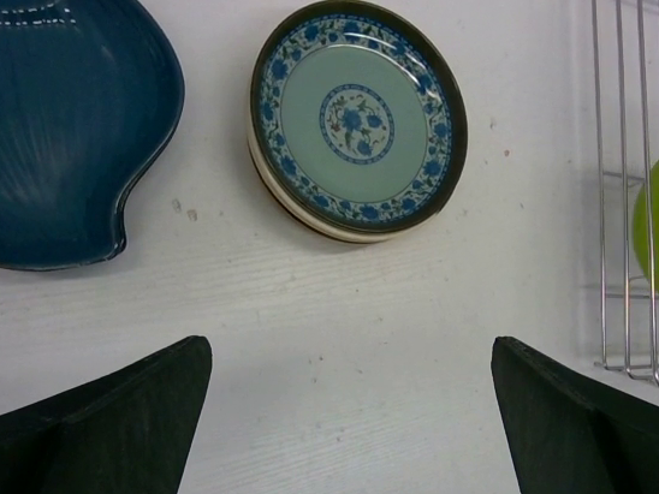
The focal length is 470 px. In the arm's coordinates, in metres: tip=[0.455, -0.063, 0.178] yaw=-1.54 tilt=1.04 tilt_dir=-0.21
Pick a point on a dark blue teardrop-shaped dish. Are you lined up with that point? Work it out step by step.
Dark blue teardrop-shaped dish: pixel (52, 120)
Going straight down, the gripper lands at: (259, 346)
Gap right in the image ≈ -0.116 m
Gap up in the image ≈ 0.117 m
Image right, in the arm's axes = (cos(yaw), sin(yaw)) = (cos(-1.54), sin(-1.54)) = (0.031, -1.000)
Image up, in the arm's axes = (-sin(yaw), cos(yaw)) = (1.000, 0.031)
Move = gap right · image right + gap up · image up = -0.116 · (0.031, -1.000) + 0.117 · (1.000, 0.031) = (0.113, 0.120) m
Goal = tip + move = (0.455, -0.063) + (0.113, 0.120) = (0.568, 0.057) m
Distance to move = √(0.113² + 0.120²) = 0.165 m
Lined up (within 0.02 m)? 0.165 ≥ 0.02, so no
